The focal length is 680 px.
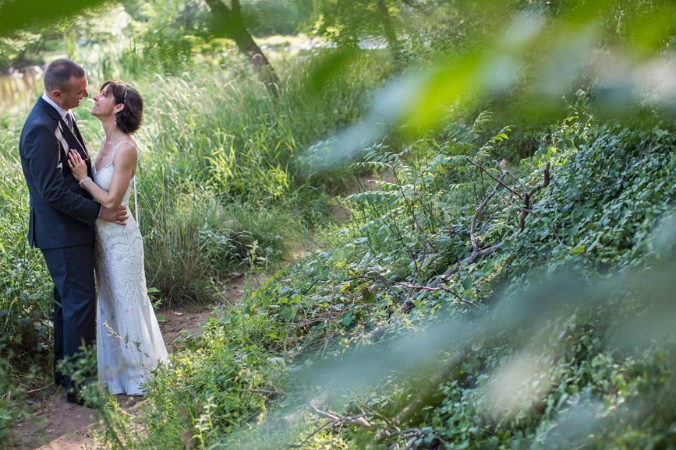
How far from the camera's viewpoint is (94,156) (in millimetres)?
7087

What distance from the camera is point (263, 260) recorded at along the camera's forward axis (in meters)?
5.62

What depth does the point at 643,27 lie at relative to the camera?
1.23 m

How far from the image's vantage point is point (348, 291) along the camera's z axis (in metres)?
4.28

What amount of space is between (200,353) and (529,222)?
206 cm

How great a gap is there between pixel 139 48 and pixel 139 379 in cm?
351

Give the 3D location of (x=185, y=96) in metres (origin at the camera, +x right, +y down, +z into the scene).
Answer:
(-1.72, -1.46, 7.66)

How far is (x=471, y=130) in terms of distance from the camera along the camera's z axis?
277cm

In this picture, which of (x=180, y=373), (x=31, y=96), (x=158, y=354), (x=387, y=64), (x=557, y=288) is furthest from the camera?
(x=31, y=96)

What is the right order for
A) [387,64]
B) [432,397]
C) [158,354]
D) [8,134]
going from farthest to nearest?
[8,134], [158,354], [432,397], [387,64]

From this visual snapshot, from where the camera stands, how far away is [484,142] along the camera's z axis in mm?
5399

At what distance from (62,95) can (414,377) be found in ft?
8.77

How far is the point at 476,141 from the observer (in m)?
5.26

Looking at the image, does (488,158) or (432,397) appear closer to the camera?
(432,397)

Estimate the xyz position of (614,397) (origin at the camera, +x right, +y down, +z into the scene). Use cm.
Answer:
(89, 56, 222)

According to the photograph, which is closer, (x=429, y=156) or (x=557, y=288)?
(x=557, y=288)

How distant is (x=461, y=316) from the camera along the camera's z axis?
2.62 m

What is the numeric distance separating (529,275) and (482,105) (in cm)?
176

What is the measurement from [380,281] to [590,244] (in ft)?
4.36

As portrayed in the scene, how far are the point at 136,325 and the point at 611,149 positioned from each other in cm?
301

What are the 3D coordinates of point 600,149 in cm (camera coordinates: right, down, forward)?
(150, -44, 392)

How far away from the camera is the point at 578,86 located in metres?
1.32

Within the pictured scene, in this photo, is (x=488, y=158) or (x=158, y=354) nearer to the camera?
(x=158, y=354)
